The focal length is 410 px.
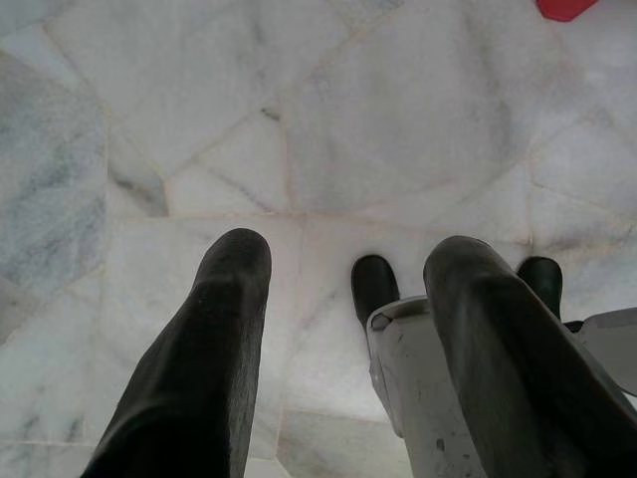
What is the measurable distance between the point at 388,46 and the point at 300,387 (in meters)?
0.57

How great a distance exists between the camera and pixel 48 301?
674mm

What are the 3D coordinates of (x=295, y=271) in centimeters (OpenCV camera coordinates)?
(-4.3, 5.0, 65.8)

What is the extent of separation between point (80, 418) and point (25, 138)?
0.48 metres

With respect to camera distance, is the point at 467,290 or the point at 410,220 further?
the point at 410,220

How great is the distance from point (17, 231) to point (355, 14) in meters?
0.67

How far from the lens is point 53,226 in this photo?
670 millimetres

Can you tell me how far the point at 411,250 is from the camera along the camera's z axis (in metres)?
0.65

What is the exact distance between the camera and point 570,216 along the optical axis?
2.113ft

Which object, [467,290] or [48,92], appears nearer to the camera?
[467,290]

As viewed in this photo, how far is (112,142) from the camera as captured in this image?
663 millimetres

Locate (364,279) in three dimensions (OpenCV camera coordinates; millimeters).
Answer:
(68, 61, 633)

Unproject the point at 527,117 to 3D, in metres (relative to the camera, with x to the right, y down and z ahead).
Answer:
(0.330, -0.198, 0.642)

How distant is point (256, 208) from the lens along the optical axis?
657 millimetres

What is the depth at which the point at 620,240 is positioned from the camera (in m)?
0.64

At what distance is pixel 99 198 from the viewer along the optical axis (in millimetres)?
667

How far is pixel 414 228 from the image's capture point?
0.65 m

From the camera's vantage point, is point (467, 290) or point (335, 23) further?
point (335, 23)

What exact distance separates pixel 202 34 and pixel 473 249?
693 millimetres

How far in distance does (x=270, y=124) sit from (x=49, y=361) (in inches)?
21.50

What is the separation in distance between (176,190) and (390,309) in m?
0.50
